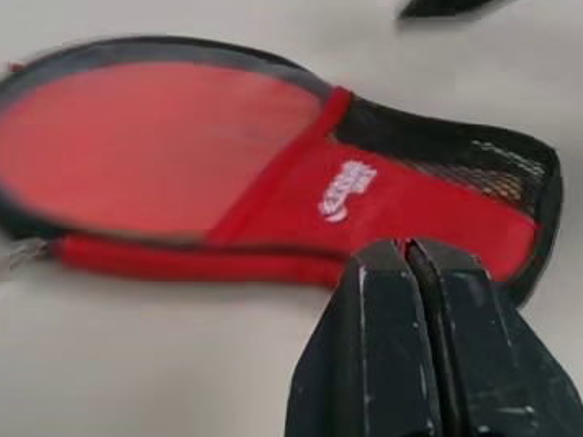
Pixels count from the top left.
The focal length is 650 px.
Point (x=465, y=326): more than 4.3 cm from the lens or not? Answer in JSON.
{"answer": true}
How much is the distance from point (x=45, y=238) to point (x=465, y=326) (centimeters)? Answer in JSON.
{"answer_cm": 22.8}
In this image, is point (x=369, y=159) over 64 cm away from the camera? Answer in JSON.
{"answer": false}
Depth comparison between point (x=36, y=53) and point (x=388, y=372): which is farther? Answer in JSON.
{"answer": "point (x=36, y=53)"}
